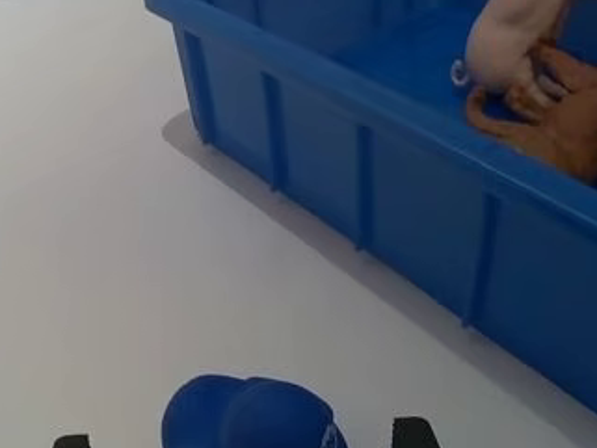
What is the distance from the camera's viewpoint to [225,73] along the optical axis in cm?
27.6

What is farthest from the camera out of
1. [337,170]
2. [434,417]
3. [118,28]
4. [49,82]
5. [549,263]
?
[118,28]

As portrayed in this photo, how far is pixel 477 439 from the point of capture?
0.215 m

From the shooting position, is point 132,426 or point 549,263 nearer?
point 549,263

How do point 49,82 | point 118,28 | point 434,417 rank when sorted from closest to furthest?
point 434,417 < point 49,82 < point 118,28

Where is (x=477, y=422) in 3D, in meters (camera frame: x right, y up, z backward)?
(0.050, -0.057, -0.218)

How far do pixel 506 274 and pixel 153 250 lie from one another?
13.0cm

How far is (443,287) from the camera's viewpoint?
242 mm

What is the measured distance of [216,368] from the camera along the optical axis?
0.773 ft

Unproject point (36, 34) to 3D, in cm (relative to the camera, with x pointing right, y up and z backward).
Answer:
(-15.4, 11.2, -41.4)

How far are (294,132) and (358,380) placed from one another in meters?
0.088

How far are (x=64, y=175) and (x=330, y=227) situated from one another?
12.2 cm

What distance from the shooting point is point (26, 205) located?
30.0 centimetres

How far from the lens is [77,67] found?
15.02 inches

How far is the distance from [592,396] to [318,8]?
0.209 metres

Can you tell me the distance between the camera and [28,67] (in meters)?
0.385

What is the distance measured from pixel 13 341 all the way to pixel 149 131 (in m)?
0.125

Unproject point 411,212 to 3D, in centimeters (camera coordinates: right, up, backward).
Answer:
(3.4, 0.4, -23.3)

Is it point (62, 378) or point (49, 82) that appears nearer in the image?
point (62, 378)

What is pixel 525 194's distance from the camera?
0.596ft

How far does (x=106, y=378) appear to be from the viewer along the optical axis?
235mm

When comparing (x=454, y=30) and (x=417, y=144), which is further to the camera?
(x=454, y=30)

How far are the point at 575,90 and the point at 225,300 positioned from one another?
0.148 meters
